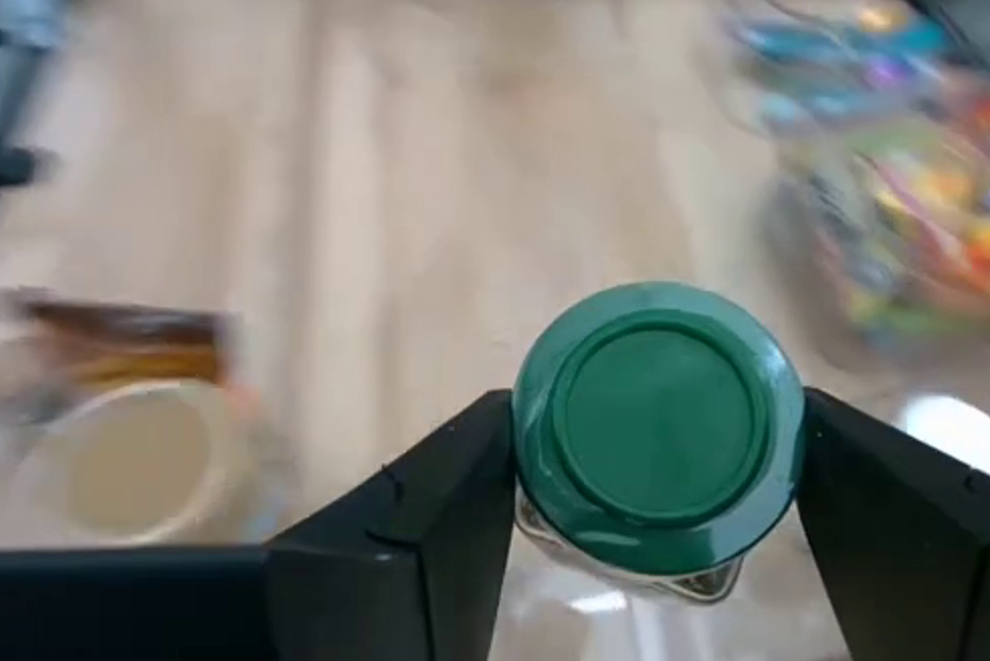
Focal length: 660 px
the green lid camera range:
9.4 cm
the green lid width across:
4.3 cm
